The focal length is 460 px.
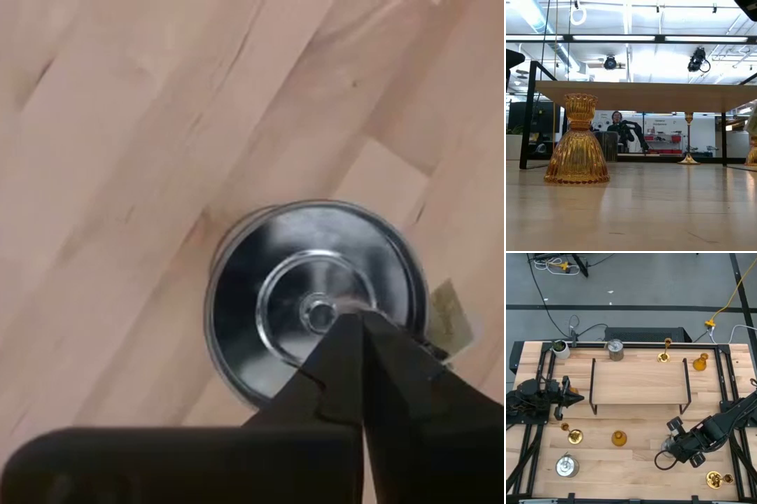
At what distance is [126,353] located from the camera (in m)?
0.24

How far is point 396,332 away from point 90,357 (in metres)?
0.19

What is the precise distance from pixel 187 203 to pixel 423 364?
18.2cm

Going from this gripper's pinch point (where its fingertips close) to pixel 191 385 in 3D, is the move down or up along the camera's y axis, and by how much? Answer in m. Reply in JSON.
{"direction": "down", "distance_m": 0.052}

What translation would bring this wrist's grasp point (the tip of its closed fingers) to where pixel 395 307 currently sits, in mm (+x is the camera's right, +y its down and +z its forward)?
(22, 0, 41)

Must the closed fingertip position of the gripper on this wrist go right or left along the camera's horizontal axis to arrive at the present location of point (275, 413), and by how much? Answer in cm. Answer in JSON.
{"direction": "left", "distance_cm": 2.3}

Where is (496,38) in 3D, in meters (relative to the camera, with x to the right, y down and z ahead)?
(0.135, -0.118, 0.233)

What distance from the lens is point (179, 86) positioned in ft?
0.77

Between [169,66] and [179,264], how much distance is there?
99mm

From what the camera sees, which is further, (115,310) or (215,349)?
(115,310)

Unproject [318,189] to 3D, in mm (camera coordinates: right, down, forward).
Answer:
(35, -33, 236)

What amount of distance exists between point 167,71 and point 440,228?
165 millimetres

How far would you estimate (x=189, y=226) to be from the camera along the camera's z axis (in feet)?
0.79

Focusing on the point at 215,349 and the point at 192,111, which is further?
the point at 192,111

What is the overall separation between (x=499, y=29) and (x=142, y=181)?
20.9cm

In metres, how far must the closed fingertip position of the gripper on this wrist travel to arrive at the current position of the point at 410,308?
0.05

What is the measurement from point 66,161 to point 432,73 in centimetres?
19.3

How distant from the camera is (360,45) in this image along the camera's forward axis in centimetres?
23.1

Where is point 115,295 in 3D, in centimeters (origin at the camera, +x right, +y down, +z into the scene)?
(-6.8, 2.2, 24.1)

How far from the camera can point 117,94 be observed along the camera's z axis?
233 millimetres

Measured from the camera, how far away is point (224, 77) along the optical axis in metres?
0.23

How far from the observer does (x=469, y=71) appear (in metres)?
0.23

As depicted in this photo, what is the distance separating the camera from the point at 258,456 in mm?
34

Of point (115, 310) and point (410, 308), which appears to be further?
point (115, 310)

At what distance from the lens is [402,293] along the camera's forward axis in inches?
5.82
